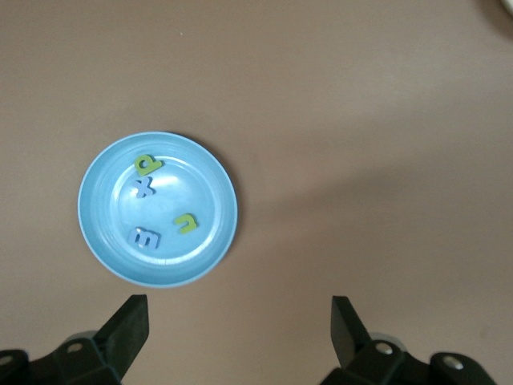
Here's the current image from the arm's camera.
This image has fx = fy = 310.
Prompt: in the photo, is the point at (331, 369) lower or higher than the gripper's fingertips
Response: lower

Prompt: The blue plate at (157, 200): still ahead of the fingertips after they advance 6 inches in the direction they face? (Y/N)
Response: Y

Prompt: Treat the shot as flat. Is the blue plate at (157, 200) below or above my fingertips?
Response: above

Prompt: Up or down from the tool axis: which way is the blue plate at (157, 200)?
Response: up

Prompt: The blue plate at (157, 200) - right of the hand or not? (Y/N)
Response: N

